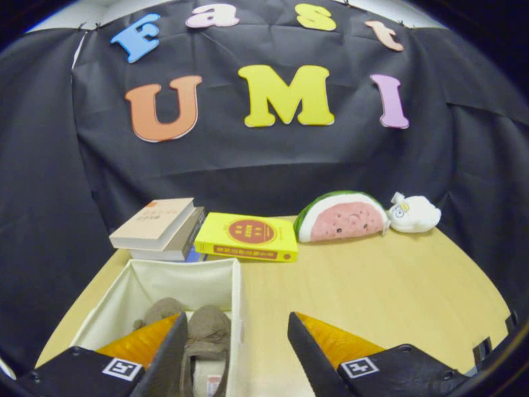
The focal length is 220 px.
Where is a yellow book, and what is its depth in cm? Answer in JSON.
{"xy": [236, 235], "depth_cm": 57.8}
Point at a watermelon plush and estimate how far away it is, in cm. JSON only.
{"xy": [346, 215], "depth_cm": 57.3}
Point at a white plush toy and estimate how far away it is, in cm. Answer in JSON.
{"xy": [414, 215], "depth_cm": 54.6}
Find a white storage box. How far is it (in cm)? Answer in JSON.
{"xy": [203, 282], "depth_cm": 32.2}
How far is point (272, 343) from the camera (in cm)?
31.8
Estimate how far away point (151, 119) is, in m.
0.757
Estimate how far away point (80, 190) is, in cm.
78.4
